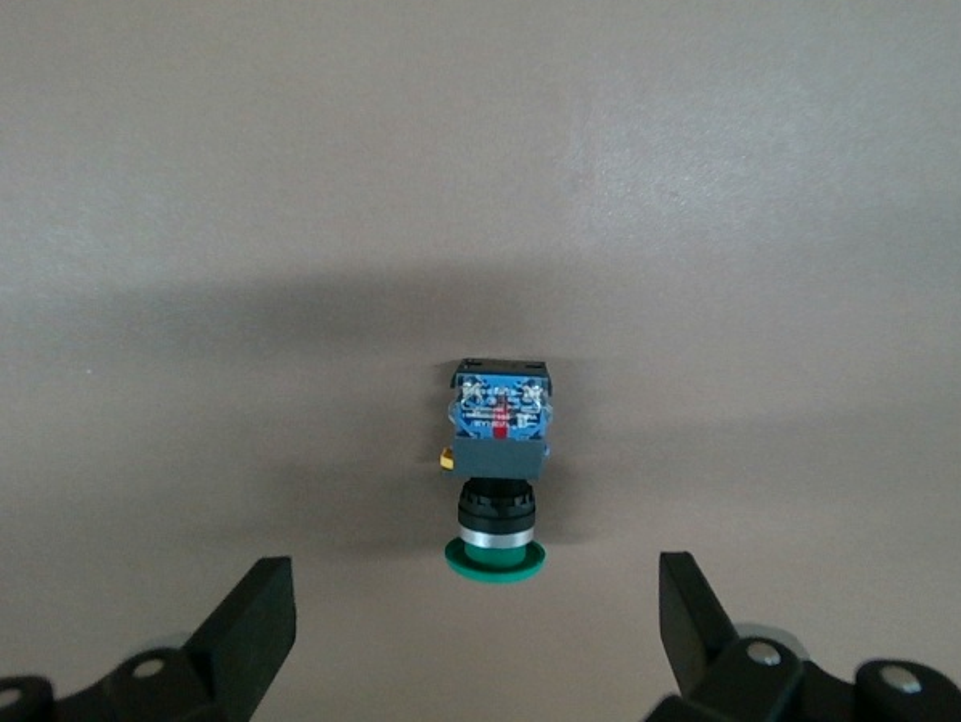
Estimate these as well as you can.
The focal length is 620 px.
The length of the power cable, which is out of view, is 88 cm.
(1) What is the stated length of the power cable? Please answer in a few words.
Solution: It is 88 cm.
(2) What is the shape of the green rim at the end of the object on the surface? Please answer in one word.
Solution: Round
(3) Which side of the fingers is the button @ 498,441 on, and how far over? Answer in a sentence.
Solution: Measured sideways from the fingers, the position of the button @ 498,441 is 0.5 centimeters right.
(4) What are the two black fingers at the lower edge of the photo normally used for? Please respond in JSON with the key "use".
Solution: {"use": "gripping and holding objects"}
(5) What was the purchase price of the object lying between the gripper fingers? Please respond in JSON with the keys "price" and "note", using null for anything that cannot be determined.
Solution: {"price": null, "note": "The purchase price cannot be determined from the photo."}
